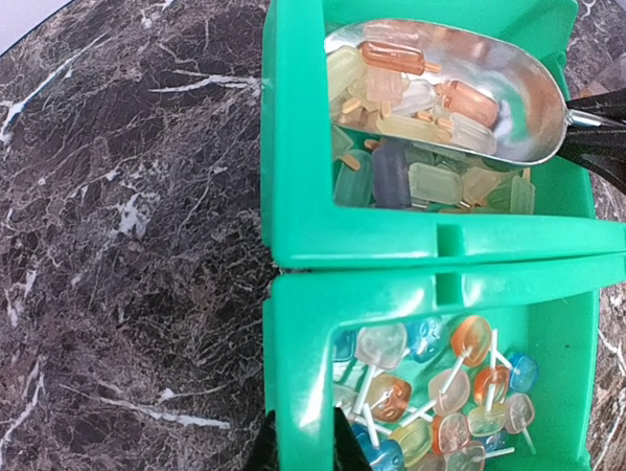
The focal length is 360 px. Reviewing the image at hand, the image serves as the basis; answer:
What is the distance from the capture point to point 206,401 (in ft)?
0.621

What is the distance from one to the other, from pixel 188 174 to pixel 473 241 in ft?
0.619

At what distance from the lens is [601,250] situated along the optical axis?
0.284ft

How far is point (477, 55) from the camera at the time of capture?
133 millimetres

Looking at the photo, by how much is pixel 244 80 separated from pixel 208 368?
19.2cm

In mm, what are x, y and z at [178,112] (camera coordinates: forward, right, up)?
(225, -92, 84)

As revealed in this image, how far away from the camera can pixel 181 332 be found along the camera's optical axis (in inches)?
7.73

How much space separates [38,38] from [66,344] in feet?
0.912

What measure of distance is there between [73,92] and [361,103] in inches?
9.04

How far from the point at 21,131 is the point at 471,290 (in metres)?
0.315

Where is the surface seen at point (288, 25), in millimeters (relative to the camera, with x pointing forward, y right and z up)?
(67, -5, 44)

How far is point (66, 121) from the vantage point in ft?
0.708

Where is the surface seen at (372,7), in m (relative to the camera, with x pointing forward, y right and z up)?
(0.134, 0.027, 0.099)

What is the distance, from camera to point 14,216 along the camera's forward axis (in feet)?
0.649

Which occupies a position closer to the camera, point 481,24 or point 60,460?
point 481,24

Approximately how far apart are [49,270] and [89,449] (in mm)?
122

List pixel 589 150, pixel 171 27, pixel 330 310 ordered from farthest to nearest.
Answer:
1. pixel 171 27
2. pixel 589 150
3. pixel 330 310

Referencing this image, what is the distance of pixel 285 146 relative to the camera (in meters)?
0.062

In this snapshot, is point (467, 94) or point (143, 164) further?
point (143, 164)

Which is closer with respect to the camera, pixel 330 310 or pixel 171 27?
pixel 330 310

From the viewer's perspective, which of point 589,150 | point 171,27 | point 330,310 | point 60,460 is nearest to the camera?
point 330,310

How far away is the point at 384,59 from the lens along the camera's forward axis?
0.136m

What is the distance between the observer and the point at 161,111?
22.4 centimetres
